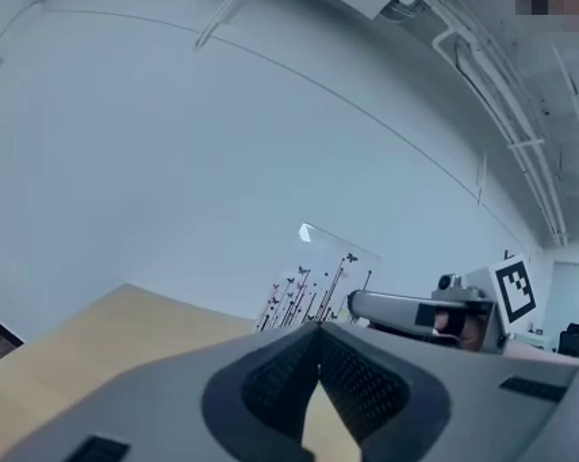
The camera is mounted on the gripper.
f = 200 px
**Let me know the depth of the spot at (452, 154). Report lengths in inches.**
~52.8 in

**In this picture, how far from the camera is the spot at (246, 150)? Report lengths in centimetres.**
~93.4 cm

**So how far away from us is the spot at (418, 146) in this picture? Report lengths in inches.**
~48.2 in

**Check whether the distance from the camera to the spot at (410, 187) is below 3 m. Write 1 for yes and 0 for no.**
1

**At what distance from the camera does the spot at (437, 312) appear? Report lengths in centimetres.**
~14.2 cm

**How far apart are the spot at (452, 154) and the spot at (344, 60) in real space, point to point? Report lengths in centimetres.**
~118.0 cm

